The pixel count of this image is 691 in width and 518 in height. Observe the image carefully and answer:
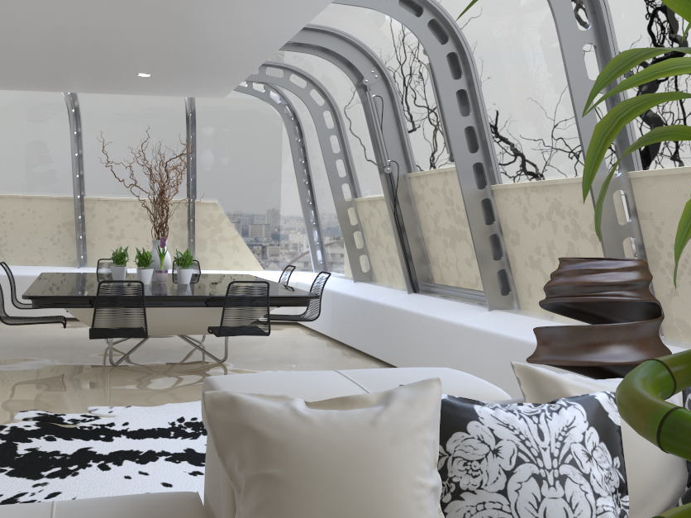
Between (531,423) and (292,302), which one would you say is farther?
(292,302)

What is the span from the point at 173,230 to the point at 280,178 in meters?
1.71

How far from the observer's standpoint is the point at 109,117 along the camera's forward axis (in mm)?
9834

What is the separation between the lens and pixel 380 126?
7.16m

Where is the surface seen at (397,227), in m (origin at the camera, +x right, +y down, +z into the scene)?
(0.52, -0.31, 7.33)

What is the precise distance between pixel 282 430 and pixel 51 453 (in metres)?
3.00

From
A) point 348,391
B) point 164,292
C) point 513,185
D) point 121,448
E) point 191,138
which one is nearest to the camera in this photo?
point 348,391

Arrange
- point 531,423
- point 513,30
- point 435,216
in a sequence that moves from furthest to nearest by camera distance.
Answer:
point 435,216
point 513,30
point 531,423

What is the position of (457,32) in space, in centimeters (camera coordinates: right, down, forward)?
(87, -176, 571)

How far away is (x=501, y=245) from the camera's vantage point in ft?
19.6

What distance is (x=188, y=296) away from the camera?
20.1ft

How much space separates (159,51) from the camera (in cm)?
647

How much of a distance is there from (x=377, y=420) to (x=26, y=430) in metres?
3.65

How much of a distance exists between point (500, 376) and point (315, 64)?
4306 mm

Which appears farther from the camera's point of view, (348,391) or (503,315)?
(503,315)

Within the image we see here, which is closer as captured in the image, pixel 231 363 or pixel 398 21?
pixel 398 21

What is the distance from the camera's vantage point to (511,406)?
6.45 ft

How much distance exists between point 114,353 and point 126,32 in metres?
3.37

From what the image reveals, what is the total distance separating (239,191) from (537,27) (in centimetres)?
613

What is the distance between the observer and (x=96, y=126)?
9.87 metres

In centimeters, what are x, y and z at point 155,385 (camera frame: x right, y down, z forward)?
(-159, 106, 611)

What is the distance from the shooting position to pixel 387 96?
23.5ft

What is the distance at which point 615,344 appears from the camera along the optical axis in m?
3.43
